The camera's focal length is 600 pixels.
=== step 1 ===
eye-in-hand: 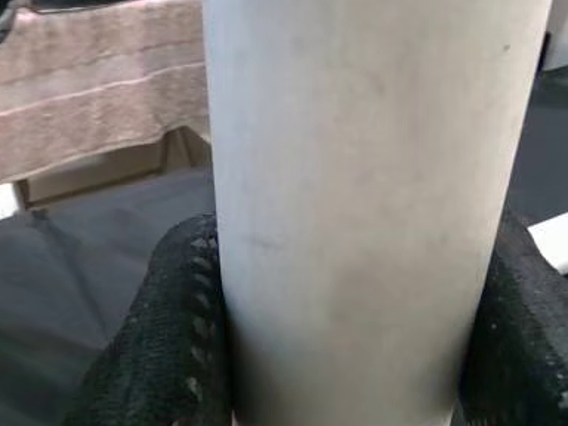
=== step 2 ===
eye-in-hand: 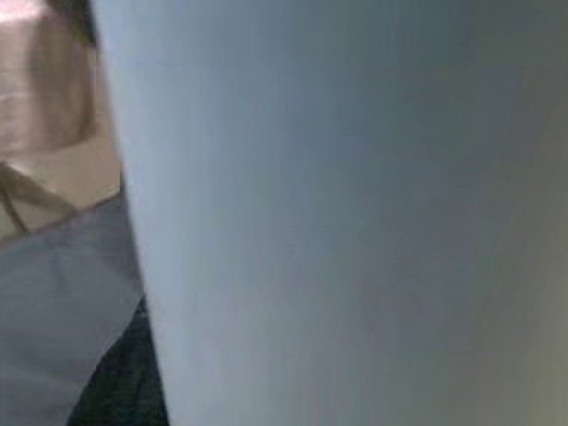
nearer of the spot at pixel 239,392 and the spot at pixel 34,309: the spot at pixel 239,392
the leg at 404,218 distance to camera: 4.4 cm
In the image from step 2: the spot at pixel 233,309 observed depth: 5.3 cm
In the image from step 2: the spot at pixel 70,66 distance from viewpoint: 71.1 cm
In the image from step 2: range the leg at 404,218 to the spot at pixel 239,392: 2.5 cm
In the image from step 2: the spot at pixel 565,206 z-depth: 4.3 cm
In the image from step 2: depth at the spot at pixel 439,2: 3.8 cm
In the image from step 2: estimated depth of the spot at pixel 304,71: 4.1 cm
